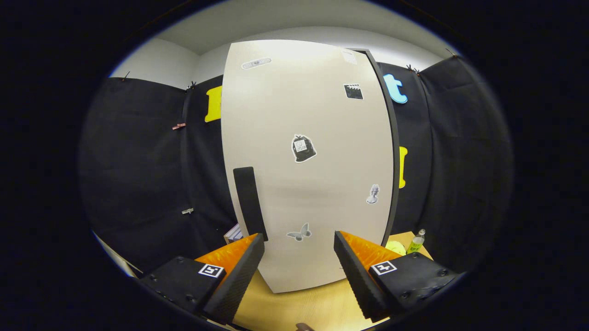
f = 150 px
Prompt: how much deeper in the frame is the small bottle near (416, 241) than the shoe cabinet door near (308, 161)
Reply in plain English.
Response: 213 millimetres more distance.

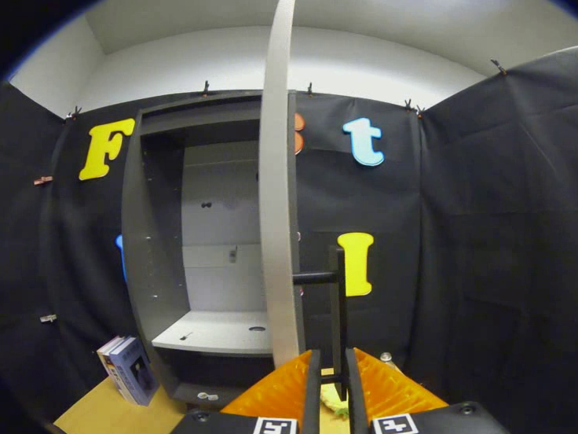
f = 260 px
Prompt: how much deeper in the frame is the spot at (406, 226) than the spot at (191, 395)
Reply in plain English.
Response: 576 millimetres more distance.

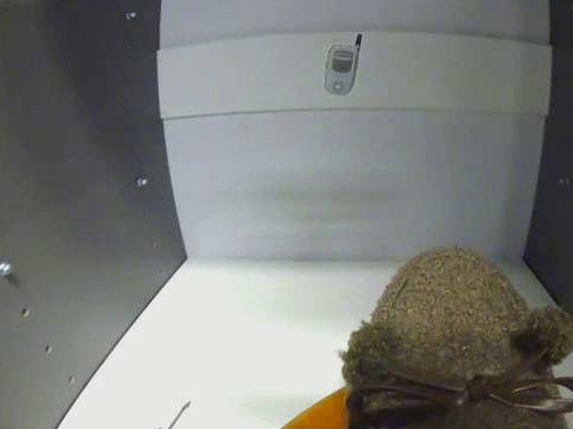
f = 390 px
Prompt: how much deeper in the frame is the spot at (339, 142) than the white cabinet near (275, 350)
Reply in plain English.
Response: 64 millimetres more distance.

